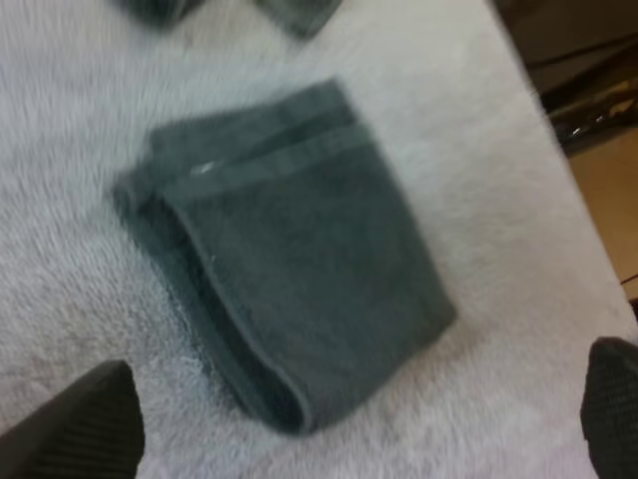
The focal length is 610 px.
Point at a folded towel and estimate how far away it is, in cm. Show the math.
Pixel: (299, 279)
Endpoints: (210, 116), (376, 388)
Size in pixels = √((376 − 210)² + (388 − 116)²) = 319 px
Physical size ≈ 16.0 cm
Distance = focal length × physical size / size in pixels = 610 × 16.0 / 319 = 30.6 cm
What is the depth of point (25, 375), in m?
0.213
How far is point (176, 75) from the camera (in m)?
0.304
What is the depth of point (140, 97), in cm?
28.6
